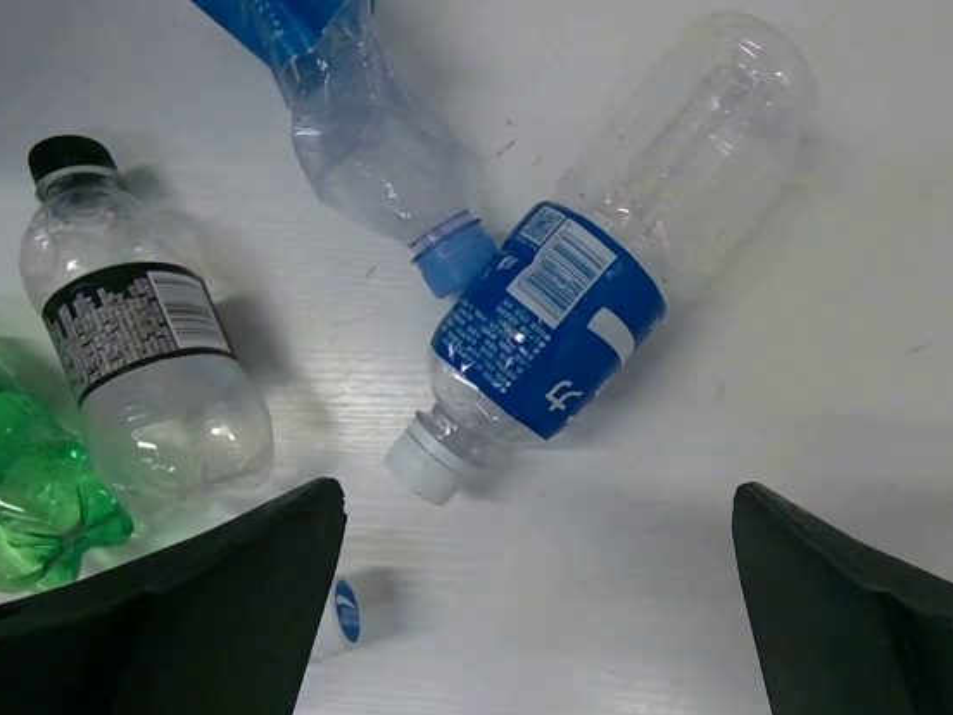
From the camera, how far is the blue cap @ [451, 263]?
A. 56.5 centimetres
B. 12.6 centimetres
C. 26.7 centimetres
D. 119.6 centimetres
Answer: C
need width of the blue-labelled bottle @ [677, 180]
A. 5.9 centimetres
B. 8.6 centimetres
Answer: A
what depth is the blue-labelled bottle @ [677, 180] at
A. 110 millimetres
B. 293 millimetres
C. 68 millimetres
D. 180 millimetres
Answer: B
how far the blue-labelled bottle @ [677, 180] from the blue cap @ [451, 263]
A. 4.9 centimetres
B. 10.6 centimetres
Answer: B
